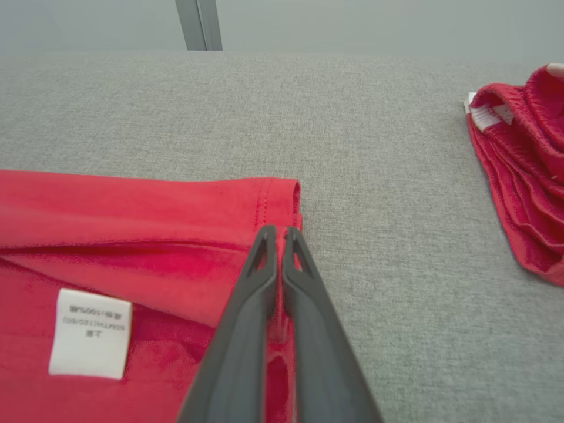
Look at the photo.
Distance from camera: which is greater, the garment at (x=557, y=128) or the white label at (x=93, y=324)? Answer in a sentence. -> That's the garment.
I'm curious how wide the white label at (x=93, y=324) is. No need to be exact. Tell me briefly. -> Best guess: 1 in.
